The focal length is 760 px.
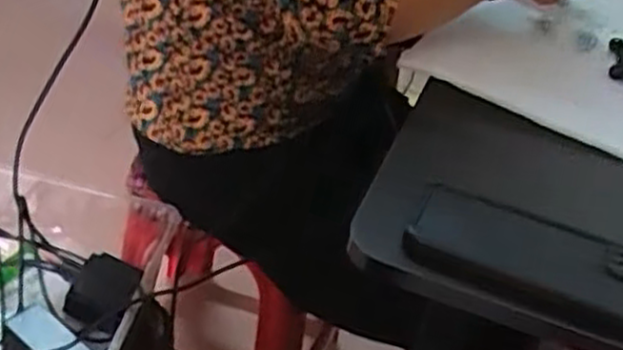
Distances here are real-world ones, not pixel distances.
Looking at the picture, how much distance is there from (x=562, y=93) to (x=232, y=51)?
0.37 m

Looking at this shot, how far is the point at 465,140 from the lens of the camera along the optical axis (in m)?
0.66

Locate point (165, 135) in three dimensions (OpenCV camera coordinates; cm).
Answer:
(-17.7, -4.7, 91.9)

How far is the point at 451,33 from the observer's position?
75.5cm

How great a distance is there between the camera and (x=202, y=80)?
35.07 inches

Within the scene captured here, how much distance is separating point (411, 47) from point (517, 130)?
120mm

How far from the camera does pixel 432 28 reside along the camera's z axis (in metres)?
0.73

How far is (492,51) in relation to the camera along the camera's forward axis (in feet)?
2.42

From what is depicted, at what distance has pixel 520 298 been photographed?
470 mm

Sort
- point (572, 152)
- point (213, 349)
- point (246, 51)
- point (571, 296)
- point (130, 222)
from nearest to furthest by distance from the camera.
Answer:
point (571, 296)
point (572, 152)
point (246, 51)
point (130, 222)
point (213, 349)

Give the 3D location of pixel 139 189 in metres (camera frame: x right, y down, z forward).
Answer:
(-0.239, 0.020, 1.053)

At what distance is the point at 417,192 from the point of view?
0.53 meters

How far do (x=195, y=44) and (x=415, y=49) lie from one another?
0.968 ft

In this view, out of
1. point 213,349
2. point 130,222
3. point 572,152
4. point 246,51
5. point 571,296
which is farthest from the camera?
point 213,349

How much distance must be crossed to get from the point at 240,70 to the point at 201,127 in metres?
0.09

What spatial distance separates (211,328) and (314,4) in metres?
0.95

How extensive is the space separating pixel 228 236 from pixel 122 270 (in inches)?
5.68

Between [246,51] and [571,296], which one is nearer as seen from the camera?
[571,296]

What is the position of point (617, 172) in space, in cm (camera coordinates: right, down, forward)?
(25.7, -0.2, 63.6)

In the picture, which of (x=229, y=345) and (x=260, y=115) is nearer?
(x=260, y=115)

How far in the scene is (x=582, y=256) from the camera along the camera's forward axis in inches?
19.95

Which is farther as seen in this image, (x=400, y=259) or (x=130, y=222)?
(x=130, y=222)

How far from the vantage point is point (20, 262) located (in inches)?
36.27
